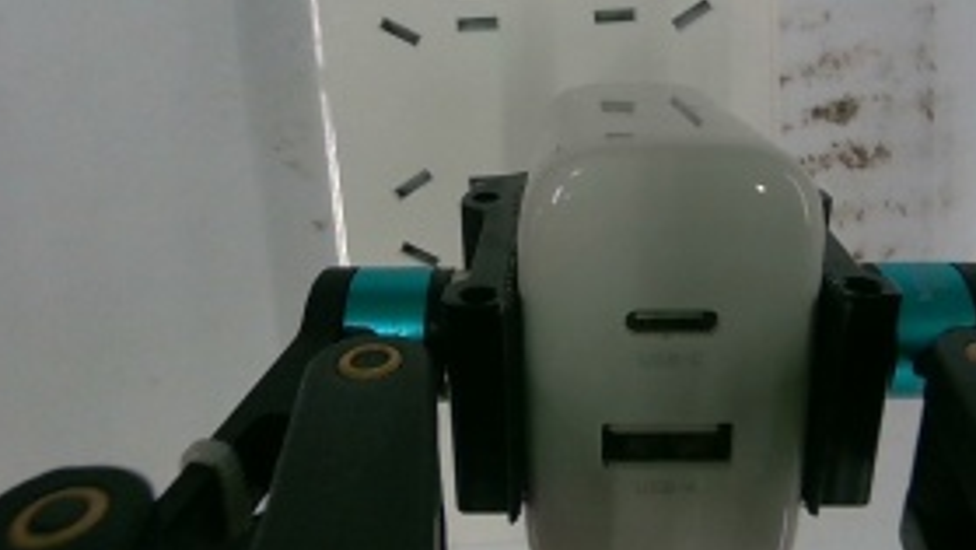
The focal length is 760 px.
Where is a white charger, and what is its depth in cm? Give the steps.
Pixel: (662, 366)
Endpoints: (526, 352), (809, 352)
Apparent size = 809 - 526 = 283 px
Actual size ≈ 2.9 cm
Depth = focal length * actual size / apparent size = 760 * 2.9 / 283 = 7.8 cm
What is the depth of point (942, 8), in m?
0.168
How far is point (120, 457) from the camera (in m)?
0.181
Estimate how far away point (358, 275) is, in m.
0.087
